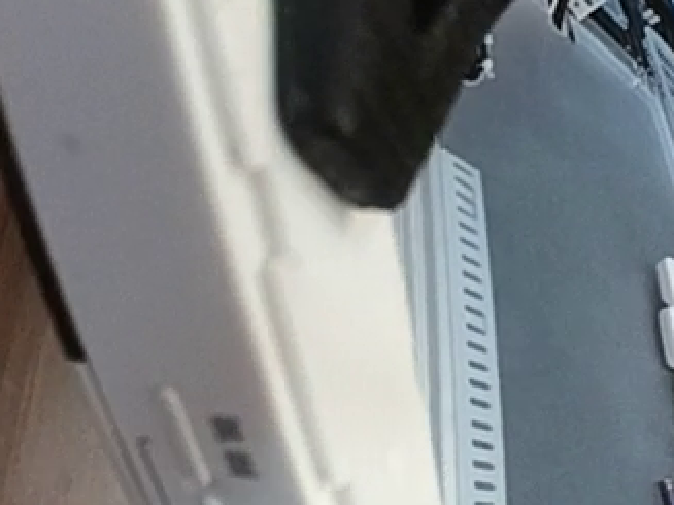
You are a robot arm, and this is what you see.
The surface at column 384, row 369 is at a depth of 61 millimeters.
Relative to the camera, the surface at column 52, row 440 sits at a depth of 220 millimeters.
The surface at column 629, row 273 has a depth from the camera of 556 millimeters.
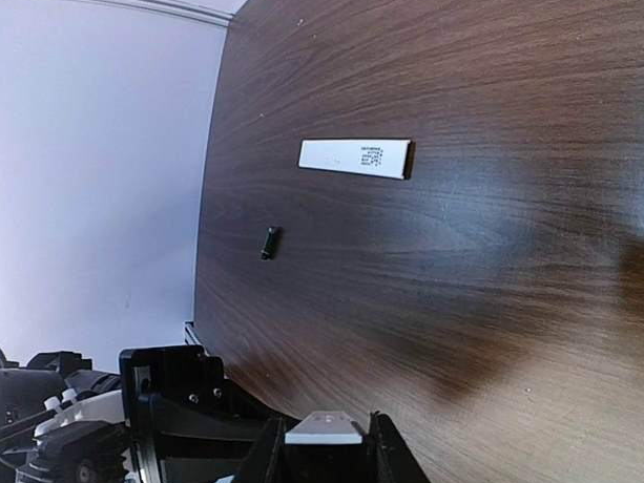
The surface at column 54, row 271 is at a depth of 593 millimeters.
Relative to the camera, the surface at column 463, row 111 sits at a depth of 209 millimeters.
The surface at column 158, row 140 has a depth from the camera of 685 millimeters.
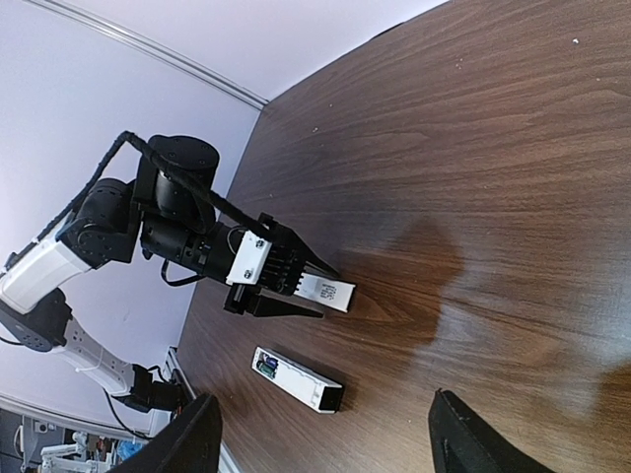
The surface at column 555, row 12 is at a depth of 224 millimeters.
Relative to the camera, the surface at column 500, row 68 sits at a depth of 270 millimeters.
The surface at column 591, row 332 has a depth from the camera of 150 millimeters.
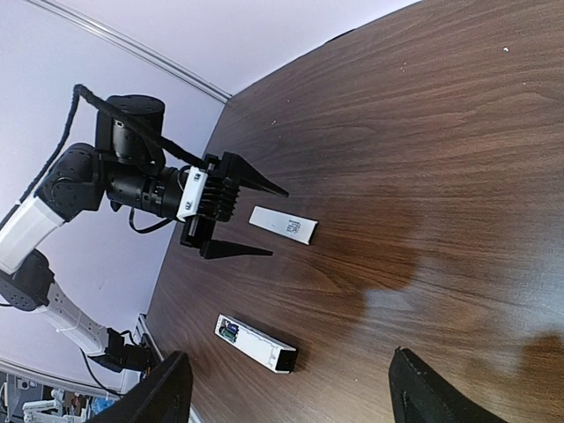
The surface at column 58, row 224 is at a depth of 284 millimeters.
Relative to the camera, the surface at column 326, row 405 sits at a depth of 241 millimeters.
The surface at column 486, row 155 has a depth from the camera of 215 millimeters.
